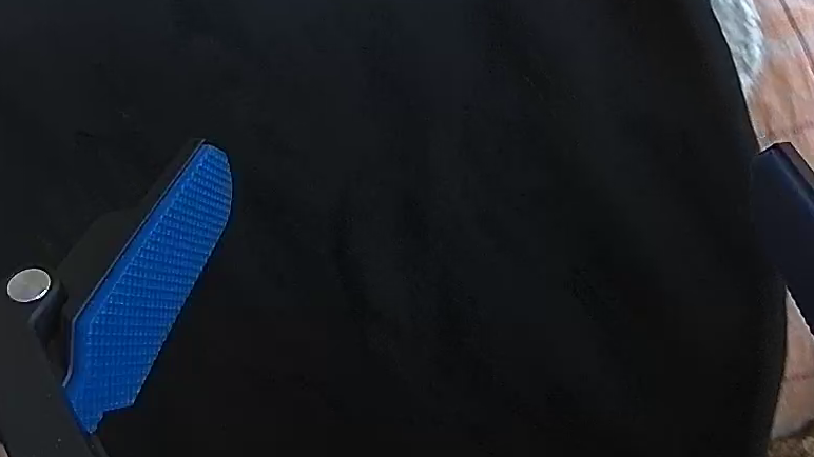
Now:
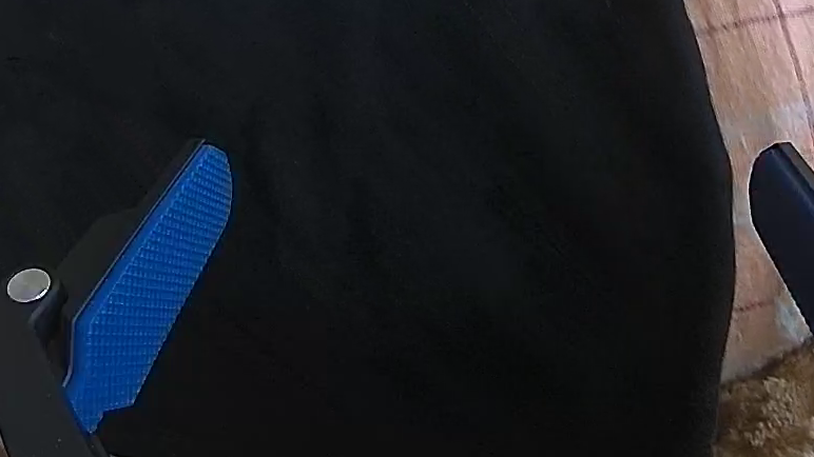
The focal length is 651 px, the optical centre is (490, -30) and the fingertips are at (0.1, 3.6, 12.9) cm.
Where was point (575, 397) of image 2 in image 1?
out of view
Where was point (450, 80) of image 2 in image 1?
[533, 180]
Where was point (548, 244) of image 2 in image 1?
[623, 329]
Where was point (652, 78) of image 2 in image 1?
[719, 181]
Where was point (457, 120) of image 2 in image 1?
[539, 217]
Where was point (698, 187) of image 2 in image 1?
[757, 279]
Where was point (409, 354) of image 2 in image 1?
[488, 423]
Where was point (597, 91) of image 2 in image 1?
[669, 192]
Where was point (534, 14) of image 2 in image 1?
[611, 119]
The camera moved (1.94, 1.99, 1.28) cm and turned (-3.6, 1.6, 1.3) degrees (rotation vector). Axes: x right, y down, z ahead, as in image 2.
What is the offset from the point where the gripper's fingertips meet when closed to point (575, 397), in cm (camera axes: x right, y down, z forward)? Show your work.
Same point in image 1: out of view, so can't triangulate
Depth by eye ≈ 12.7 cm
Right of the camera ≈ 2.0 cm
Down from the camera ≈ 10.0 cm
From the fingertips = (right, down, depth) − fingertips = (2.0, 10.0, 12.7) − (0.1, 3.6, 12.9) = (1.9, 6.4, -0.2) cm
Between the fingers? no
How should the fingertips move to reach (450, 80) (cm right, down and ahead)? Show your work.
Same point in image 1: (533, 180)
Lens distortion: small
With the camera's turn undone = (533, 180) rotated by (3.6, -1.6, -1.3) degrees = (518, 135)
Parallax in x = 518 − 450 = 68 px
Pixels from centre = 518 − 490 = 28 px
Depth = (focal length × move right − pixels from centre × move ahead) ÷ parallax = (651 × 1.94 − 28 × 1.28) ÷ 68 = (1262.94 − 35.84) ÷ 68 = 1227.1 ÷ 68 = 18.0 cm
Right of the camera = (x − centre x) × depth ÷ focal length = (450 − 490) × 18.0 ÷ 651 = -1.1 cm
Down from the camera = (y − centre y) × depth ÷ focal length = (80 − (-30)) × 18.0 ÷ 651 = 3.0 cm
From the fingertips = (right, down, depth) − fingertips = (-1.1, 3.0, 18.0) − (0.1, 3.6, 12.9) = (-1.2, -0.6, 5.1) cm
Between the fingers? no
